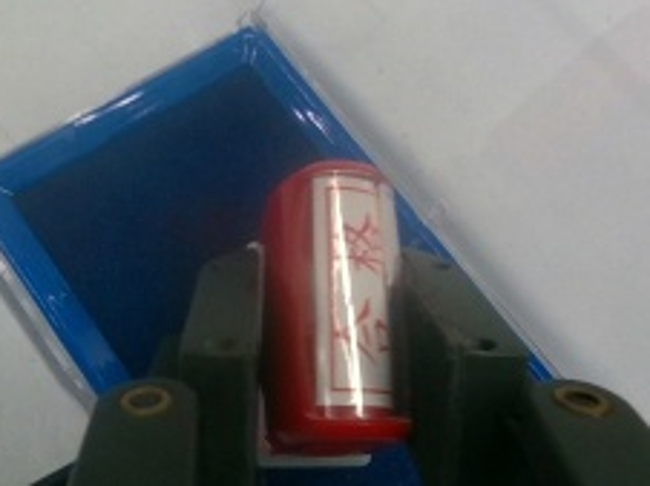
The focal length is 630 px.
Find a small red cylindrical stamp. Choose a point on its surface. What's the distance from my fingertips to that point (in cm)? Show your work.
Where the fingertips would meet: pixel (318, 303), depth ~ 11.2 cm
Small red cylindrical stamp: pixel (332, 245), depth ~ 9.5 cm
Forward = object depth - fingertip depth = 9.5 - 11.2 = -1.7 cm
Right of the fingertips ~ 0.1 cm
Down from the fingertips ~ -1.0 cm
Straight-line distance = sqrt(forward**2 + right**2 + down**2) = sqrt((-1.7)**2 + 0.1**2 + (-1.0)**2) = 2.0 cm
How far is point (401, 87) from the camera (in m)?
0.18
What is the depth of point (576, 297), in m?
0.17
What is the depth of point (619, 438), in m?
0.06
